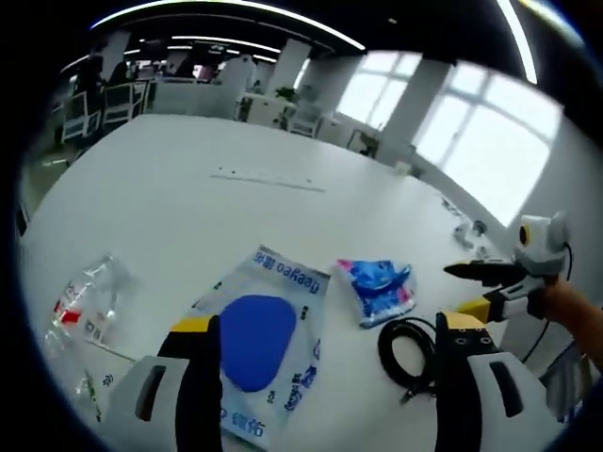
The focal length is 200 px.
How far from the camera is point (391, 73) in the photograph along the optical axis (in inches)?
102.00

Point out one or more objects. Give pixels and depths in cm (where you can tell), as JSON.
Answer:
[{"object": "red label", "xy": [71, 317]}, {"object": "coiled black cable", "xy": [409, 353]}, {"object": "white table", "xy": [236, 160], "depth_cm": 45.7}]

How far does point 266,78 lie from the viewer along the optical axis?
3986 mm

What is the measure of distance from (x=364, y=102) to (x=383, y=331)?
404.7 centimetres

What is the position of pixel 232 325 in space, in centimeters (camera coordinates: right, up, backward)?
(-8.5, -9.1, -16.4)

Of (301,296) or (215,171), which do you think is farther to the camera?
(215,171)

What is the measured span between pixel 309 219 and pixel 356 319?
20.6 cm

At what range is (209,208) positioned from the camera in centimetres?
28.9

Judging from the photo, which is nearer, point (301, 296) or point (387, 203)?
point (301, 296)

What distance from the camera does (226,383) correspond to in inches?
4.70

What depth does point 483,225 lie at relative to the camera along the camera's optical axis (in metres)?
1.142

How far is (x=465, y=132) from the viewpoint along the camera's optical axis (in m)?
1.741

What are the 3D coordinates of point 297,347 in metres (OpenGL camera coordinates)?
(-0.024, -0.119, -0.178)

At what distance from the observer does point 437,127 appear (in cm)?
207.4

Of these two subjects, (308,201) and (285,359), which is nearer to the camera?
(285,359)

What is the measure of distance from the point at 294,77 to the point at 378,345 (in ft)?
18.991

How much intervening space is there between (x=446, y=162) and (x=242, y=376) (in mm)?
2701

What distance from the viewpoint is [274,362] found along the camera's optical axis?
6.11 inches
